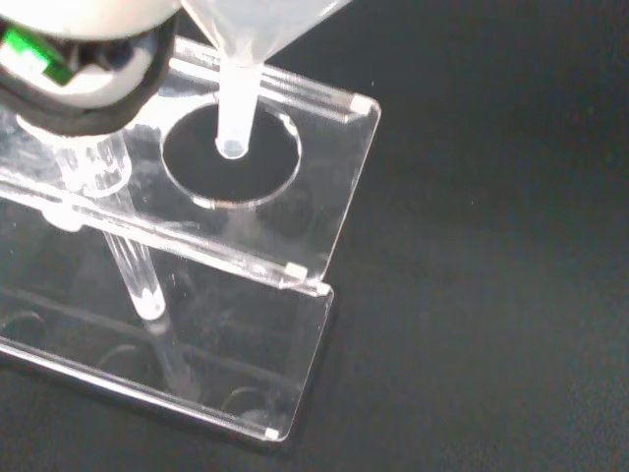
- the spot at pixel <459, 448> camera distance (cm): 33.5
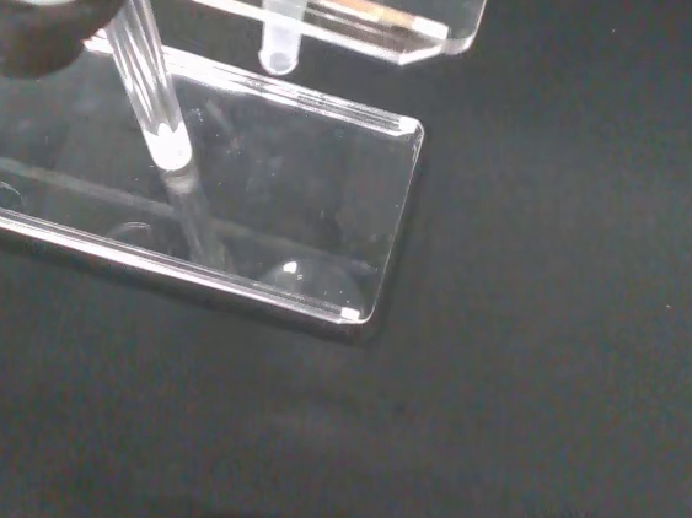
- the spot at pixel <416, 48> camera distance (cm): 14.4
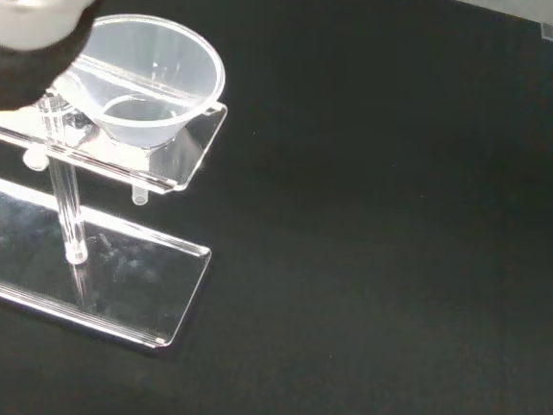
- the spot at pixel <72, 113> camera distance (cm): 33.3
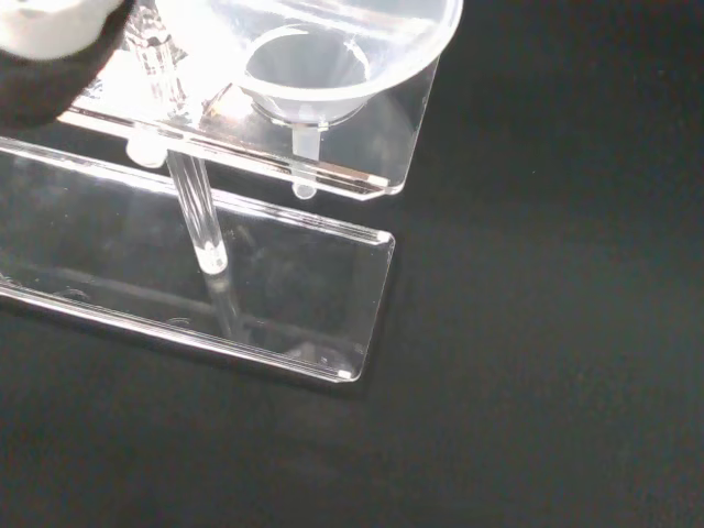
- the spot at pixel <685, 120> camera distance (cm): 46.6
